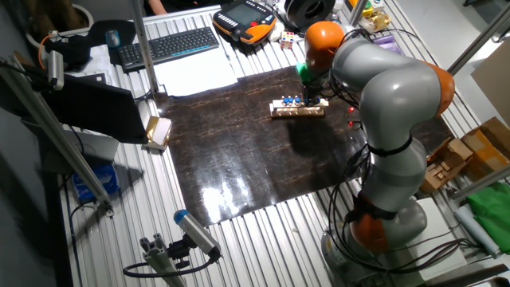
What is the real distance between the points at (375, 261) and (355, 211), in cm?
26.8
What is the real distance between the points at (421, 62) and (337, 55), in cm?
22.1
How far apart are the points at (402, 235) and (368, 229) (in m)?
0.093
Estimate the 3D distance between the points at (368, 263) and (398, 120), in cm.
56.4
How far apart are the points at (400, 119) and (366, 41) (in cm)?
28.2
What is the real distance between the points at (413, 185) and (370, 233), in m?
0.170
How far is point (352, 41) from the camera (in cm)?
97.4
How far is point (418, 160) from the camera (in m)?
0.856
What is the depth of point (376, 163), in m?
0.904
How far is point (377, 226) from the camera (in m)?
0.936
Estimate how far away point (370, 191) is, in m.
0.943
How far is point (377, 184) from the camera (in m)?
0.920
